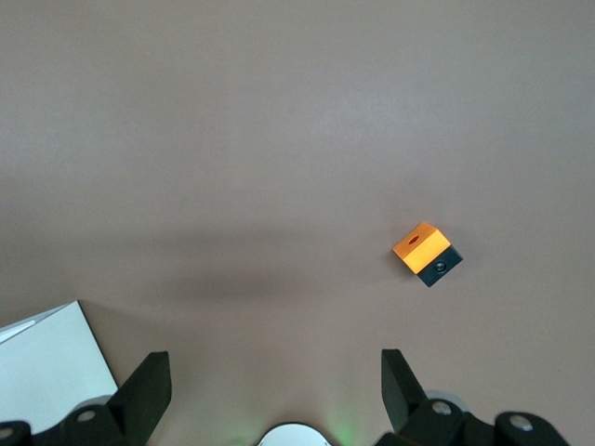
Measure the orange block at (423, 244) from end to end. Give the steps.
Real span ~ 7.2 cm
Edges: (404, 261), (439, 231)
Span in the image = sqrt((439 - 404)**2 + (261 - 231)**2) = 46 px
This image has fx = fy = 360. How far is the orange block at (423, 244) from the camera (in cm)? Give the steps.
Depth = focal length * real span / span in the image = 360 * 7.2 / 46 = 56.3 cm
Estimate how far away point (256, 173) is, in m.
0.62
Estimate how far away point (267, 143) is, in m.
0.61
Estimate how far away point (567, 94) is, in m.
0.58
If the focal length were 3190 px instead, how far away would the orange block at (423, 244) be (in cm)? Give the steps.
Depth = focal length * real span / span in the image = 3190 * 7.2 / 46 = 499.3 cm
